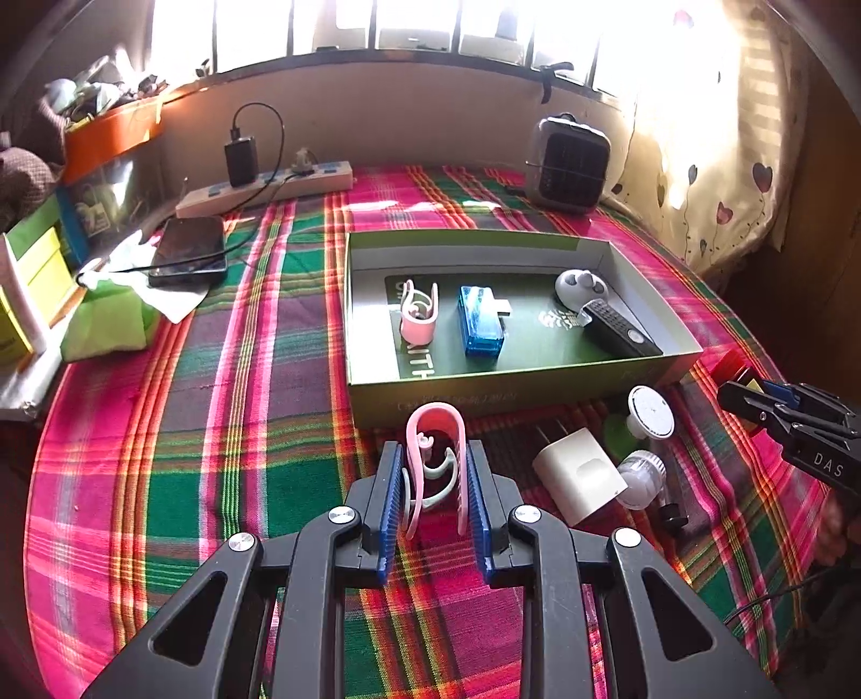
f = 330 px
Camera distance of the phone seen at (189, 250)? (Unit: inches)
9.4 inches
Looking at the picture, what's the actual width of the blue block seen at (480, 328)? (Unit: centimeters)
2.5 centimeters
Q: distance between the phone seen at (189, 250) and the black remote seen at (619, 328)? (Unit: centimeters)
36.9 centimeters
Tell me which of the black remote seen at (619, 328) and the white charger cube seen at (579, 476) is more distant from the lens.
The black remote
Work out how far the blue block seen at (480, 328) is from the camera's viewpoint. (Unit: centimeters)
19.6 centimeters
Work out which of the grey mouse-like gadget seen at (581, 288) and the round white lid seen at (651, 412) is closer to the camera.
The round white lid
